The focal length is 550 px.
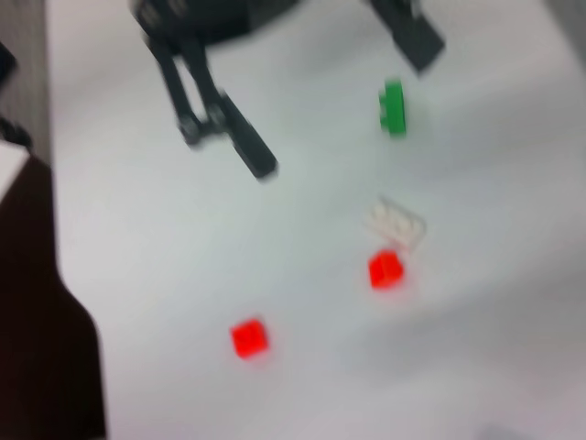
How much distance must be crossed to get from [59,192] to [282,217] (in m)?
0.166

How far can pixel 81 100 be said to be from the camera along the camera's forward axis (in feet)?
1.386

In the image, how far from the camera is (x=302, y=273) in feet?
1.024

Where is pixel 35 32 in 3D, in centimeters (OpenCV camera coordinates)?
(-79.1, -57.3, 168.2)

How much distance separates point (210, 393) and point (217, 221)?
0.337 ft

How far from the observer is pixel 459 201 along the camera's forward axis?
30.6cm

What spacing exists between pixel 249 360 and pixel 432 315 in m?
0.099

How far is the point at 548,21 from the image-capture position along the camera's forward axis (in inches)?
13.08

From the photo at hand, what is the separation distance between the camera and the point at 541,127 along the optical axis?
0.312 metres

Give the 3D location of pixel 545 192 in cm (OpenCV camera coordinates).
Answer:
(13.0, -1.6, 29.5)

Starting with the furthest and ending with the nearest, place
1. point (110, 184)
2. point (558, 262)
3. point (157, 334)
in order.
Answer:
1. point (110, 184)
2. point (157, 334)
3. point (558, 262)

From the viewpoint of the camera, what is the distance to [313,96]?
36.5 cm

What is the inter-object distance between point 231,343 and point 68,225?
149mm

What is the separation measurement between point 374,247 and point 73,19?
0.336 m

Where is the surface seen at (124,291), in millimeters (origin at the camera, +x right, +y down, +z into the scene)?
(-106, 42, 338)

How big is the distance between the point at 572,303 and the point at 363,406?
4.39 inches

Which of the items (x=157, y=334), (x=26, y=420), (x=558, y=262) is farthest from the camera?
(x=26, y=420)

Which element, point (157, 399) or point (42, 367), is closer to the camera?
point (157, 399)

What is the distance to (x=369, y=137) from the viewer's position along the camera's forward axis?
1.115 feet

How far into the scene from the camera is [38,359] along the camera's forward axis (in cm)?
79.2

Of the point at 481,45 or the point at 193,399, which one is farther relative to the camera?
the point at 481,45

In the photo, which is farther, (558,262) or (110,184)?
(110,184)

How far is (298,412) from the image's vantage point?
0.279 meters
